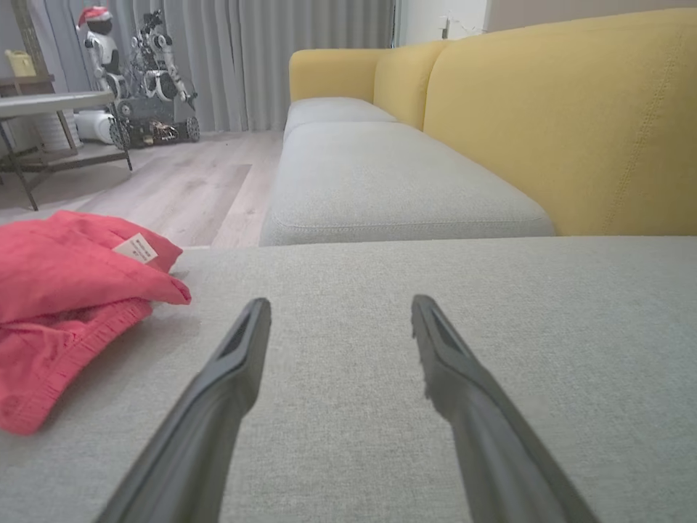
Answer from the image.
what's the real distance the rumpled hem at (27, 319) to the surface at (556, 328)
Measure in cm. 41
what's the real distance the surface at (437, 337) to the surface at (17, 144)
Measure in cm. 344
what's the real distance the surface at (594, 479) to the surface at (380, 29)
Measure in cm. 382
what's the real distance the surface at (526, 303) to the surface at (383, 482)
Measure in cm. 22
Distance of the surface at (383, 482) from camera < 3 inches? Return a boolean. false
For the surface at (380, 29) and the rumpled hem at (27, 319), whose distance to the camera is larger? surface at (380, 29)
